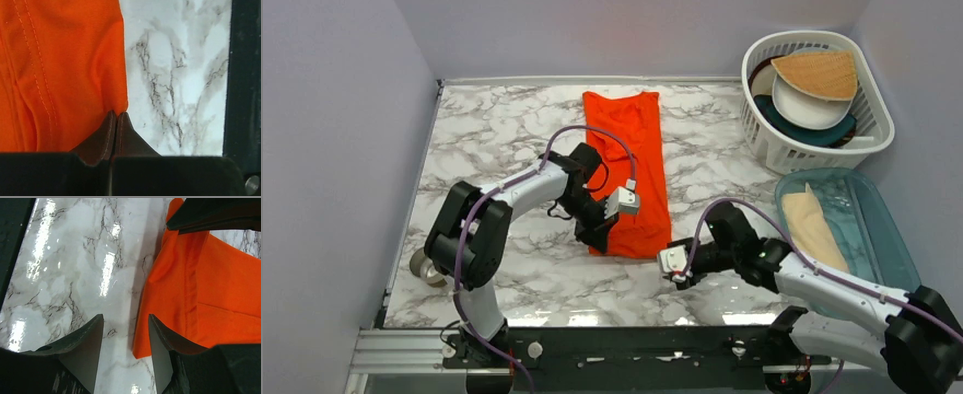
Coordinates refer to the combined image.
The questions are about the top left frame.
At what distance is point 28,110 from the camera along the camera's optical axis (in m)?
0.15

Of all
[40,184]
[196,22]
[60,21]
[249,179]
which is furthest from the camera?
[249,179]

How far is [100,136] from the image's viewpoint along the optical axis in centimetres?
9.8

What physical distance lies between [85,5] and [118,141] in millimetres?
99

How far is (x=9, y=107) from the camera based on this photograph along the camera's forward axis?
0.15m

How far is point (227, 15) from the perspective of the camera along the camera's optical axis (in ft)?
0.75

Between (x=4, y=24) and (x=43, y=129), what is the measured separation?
7.5 cm

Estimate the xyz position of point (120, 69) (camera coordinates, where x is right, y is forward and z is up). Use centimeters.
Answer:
(-0.7, 14.5, 2.0)

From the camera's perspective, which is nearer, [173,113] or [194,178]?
[194,178]

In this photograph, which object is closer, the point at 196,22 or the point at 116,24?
the point at 116,24

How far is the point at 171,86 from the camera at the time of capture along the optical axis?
0.711 ft

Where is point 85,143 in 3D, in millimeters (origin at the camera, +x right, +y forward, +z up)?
(-19, 90, -19)

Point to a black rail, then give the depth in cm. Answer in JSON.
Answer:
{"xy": [255, 66], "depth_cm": 26.5}

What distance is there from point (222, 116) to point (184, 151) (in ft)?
0.21

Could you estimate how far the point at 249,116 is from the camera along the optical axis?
278 mm

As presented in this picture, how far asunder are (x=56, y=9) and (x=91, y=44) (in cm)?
3.3

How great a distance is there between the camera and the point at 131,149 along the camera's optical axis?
82mm

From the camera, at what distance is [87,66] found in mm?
147
